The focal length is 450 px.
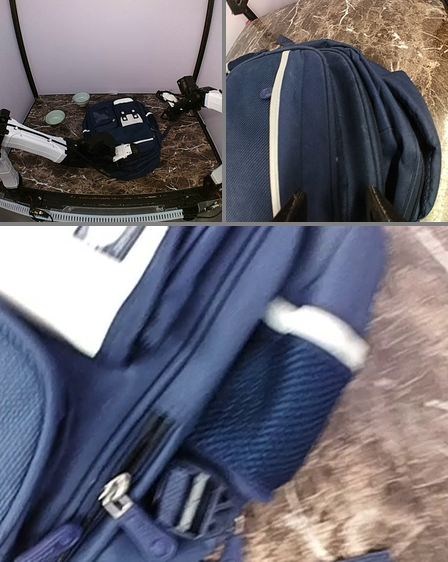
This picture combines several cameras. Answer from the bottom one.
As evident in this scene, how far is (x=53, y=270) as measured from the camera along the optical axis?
0.522 feet

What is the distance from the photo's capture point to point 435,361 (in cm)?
27.3

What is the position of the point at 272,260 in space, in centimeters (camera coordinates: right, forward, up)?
(2.0, 18.3, 5.7)

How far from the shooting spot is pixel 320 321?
0.607 feet

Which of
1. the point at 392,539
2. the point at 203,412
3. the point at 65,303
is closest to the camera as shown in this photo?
the point at 65,303

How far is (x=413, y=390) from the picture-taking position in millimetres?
268

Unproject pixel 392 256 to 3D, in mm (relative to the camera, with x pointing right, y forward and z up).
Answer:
(118, 286, 96)

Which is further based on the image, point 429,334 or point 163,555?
point 429,334

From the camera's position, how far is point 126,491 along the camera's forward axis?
0.174 meters

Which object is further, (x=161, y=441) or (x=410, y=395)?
(x=410, y=395)

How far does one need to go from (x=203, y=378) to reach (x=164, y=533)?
0.217 feet

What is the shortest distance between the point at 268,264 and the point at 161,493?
0.349 ft

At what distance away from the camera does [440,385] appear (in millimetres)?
270

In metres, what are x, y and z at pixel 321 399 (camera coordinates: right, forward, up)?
(0.042, 0.189, -0.002)

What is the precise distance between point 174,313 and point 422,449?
184 mm

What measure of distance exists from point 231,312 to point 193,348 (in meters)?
0.022

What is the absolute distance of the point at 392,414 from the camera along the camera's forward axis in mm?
263

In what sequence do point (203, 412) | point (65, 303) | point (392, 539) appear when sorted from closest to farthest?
1. point (65, 303)
2. point (203, 412)
3. point (392, 539)

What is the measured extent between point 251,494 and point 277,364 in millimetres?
58

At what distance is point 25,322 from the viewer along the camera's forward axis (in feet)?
0.519

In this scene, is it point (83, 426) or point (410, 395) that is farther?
point (410, 395)

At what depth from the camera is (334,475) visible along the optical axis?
25.2 centimetres

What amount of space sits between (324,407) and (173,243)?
0.094 metres
